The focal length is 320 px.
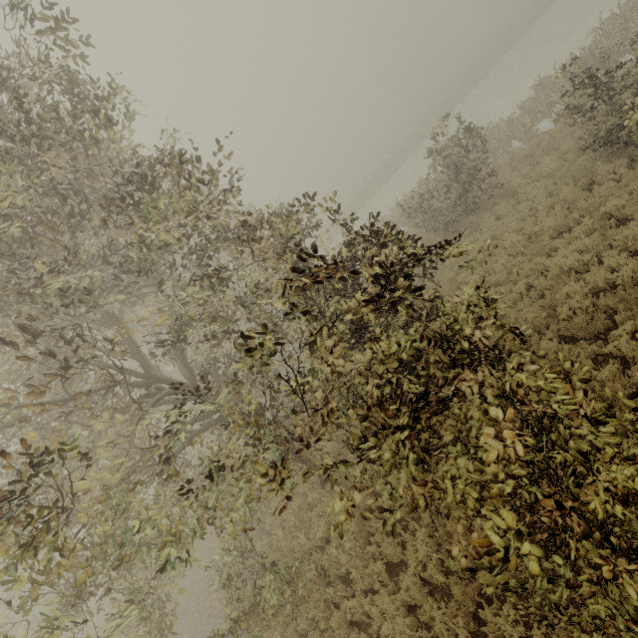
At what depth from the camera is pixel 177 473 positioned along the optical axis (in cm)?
489

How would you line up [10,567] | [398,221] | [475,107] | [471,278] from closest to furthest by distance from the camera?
1. [10,567]
2. [471,278]
3. [398,221]
4. [475,107]

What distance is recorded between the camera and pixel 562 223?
32.9 feet

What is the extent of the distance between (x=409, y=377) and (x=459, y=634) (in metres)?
4.58

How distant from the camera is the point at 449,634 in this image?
541 cm

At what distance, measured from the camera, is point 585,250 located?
8.65m

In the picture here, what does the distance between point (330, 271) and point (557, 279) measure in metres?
8.64

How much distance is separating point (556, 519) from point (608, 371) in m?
4.90

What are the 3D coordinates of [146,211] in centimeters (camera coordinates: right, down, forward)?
(-261, -162, 482)

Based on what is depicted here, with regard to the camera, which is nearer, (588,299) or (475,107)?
(588,299)

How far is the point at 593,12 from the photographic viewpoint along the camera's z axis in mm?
24625

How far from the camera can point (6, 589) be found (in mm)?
3373

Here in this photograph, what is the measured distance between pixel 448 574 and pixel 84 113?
10177 mm

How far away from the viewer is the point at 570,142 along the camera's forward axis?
12.7 meters

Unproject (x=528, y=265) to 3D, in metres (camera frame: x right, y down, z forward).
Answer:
(6.24, -1.59, 9.48)

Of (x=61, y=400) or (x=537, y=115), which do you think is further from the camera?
(x=537, y=115)

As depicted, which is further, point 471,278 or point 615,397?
point 471,278

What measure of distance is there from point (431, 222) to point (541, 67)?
2176 cm

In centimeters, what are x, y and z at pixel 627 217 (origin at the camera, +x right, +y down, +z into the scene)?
(829, -272, 857)

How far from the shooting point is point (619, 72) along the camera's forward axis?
28.3 feet

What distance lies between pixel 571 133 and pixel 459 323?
15.4 m

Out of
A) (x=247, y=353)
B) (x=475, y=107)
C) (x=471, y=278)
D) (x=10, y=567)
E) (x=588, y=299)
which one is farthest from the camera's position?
(x=475, y=107)
